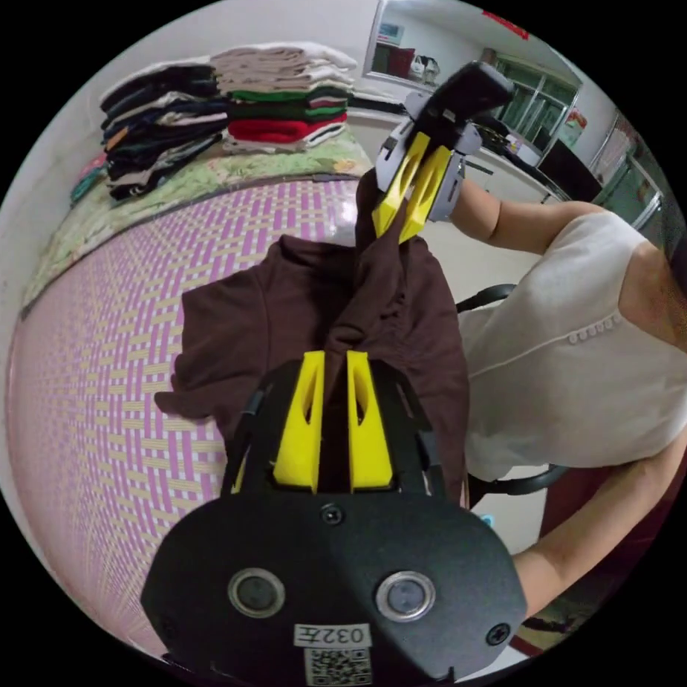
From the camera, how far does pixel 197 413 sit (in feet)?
0.665

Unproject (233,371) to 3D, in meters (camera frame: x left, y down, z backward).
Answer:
(0.129, 0.032, -0.225)

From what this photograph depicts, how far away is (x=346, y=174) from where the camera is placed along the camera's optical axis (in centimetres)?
42.4

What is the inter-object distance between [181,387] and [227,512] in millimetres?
242

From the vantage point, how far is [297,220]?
1.146 feet

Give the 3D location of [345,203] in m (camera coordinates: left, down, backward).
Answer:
(-0.004, -0.287, -0.377)

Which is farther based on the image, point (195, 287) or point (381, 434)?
point (195, 287)

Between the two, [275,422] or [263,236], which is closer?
[275,422]

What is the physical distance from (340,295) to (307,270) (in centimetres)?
5.8

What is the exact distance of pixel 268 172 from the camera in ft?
1.306

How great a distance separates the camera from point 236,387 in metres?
0.215

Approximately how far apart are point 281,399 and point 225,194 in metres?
0.558

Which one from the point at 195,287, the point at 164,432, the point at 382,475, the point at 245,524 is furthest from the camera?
the point at 195,287

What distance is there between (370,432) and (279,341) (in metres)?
0.189

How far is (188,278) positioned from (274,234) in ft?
0.556

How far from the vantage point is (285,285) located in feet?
0.859

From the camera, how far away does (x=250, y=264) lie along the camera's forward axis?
304mm

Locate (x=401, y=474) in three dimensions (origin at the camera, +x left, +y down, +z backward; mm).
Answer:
(-19, 43, -60)

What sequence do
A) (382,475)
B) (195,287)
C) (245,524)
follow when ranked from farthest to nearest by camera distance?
1. (195,287)
2. (382,475)
3. (245,524)

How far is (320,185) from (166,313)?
412 millimetres

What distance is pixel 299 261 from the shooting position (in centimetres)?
27.5

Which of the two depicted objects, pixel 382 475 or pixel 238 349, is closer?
pixel 382 475

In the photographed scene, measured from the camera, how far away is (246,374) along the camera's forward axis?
0.226 m
